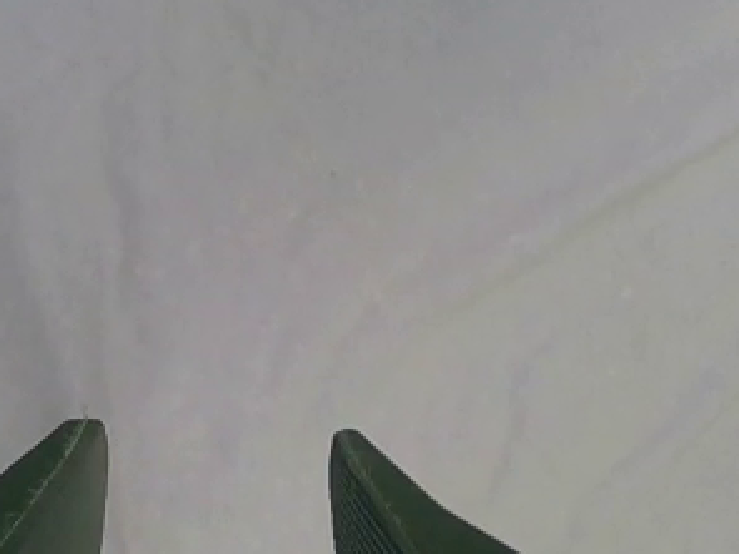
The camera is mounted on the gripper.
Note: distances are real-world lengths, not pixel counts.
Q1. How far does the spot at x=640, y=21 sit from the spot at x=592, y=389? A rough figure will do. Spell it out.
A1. one hundred twenty-three millimetres

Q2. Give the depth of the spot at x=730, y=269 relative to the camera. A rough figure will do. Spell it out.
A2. three hundred seventy-three millimetres

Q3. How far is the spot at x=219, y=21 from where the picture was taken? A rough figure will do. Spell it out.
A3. two hundred seventy-five millimetres

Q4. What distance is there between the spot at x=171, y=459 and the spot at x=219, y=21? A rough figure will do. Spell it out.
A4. one hundred twenty-seven millimetres

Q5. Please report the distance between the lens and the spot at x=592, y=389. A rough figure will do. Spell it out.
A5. three hundred fifty-three millimetres

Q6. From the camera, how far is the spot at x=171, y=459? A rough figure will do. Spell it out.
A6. two hundred eighty-six millimetres

